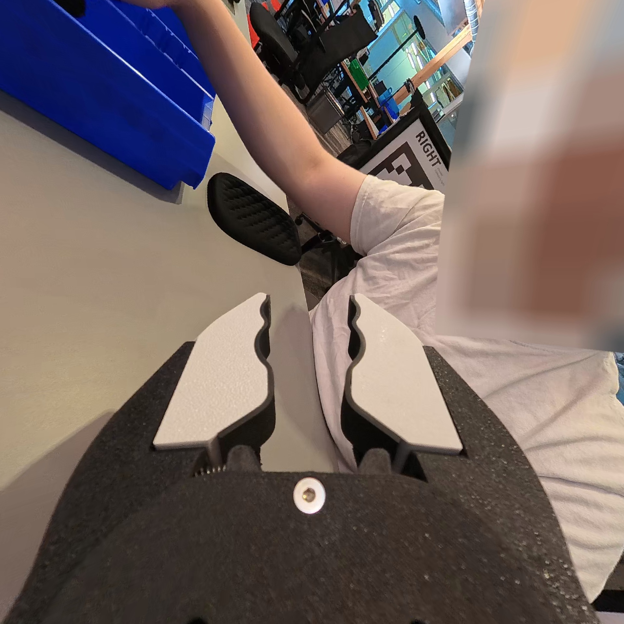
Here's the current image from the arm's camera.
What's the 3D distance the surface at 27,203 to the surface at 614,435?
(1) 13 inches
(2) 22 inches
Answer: 2
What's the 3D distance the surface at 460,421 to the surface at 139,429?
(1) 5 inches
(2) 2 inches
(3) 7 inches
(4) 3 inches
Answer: 4
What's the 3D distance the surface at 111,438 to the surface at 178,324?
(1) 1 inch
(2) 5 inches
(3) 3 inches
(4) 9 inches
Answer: 4
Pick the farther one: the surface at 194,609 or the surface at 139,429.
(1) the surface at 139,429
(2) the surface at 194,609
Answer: 1
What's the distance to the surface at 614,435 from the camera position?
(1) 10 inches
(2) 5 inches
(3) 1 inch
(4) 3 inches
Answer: 1
